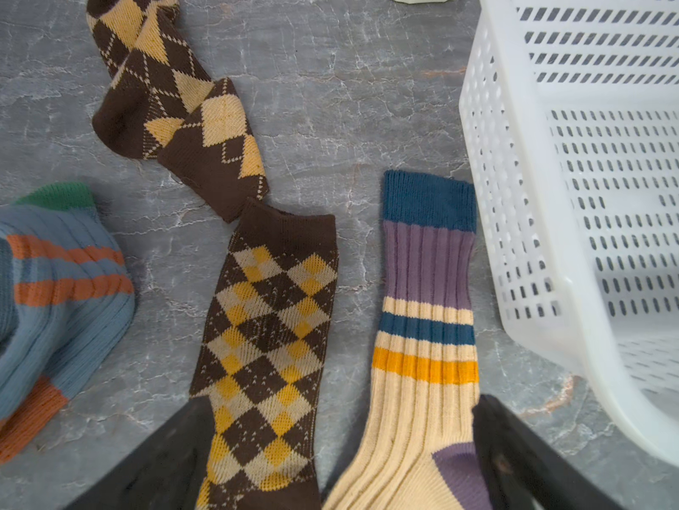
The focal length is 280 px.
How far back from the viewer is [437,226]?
0.22m

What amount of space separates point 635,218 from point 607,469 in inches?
7.01

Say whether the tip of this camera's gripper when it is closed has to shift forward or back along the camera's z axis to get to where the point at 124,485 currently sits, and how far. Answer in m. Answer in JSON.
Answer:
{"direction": "back", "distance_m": 0.036}

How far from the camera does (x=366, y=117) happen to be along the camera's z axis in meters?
0.24

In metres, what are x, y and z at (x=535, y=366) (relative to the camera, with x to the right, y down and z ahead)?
(0.139, 0.074, 0.205)

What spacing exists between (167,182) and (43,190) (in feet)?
0.22

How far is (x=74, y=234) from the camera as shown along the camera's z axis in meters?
0.17

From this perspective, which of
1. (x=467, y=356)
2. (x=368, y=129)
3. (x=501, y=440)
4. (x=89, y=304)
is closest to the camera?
(x=501, y=440)

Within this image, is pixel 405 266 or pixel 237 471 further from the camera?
pixel 405 266

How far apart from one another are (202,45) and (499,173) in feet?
0.85

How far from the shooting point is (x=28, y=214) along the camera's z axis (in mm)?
149

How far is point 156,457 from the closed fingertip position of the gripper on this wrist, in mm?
51

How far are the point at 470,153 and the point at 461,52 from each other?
110mm

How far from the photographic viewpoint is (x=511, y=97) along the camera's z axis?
14.6cm

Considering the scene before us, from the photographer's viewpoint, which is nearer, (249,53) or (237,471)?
(237,471)

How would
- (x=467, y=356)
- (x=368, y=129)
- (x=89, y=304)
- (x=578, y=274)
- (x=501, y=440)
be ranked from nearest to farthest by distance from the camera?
(x=501, y=440)
(x=578, y=274)
(x=89, y=304)
(x=467, y=356)
(x=368, y=129)

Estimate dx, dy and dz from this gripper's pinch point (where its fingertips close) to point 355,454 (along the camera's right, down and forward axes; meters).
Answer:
(0.011, 0.068, 0.086)

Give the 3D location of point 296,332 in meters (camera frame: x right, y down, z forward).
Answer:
(-0.028, 0.048, 0.188)

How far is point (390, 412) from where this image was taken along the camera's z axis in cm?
17.7

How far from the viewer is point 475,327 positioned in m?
0.21

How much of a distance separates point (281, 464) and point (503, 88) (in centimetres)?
23.4

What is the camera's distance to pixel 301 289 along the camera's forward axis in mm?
191

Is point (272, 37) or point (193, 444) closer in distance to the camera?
point (193, 444)

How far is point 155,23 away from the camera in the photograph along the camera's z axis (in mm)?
193

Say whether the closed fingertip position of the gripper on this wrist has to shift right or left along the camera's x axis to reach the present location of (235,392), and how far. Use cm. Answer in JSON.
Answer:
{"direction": "left", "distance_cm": 6.2}

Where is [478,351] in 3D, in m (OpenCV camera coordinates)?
(0.098, 0.064, 0.205)

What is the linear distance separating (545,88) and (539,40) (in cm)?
4.4
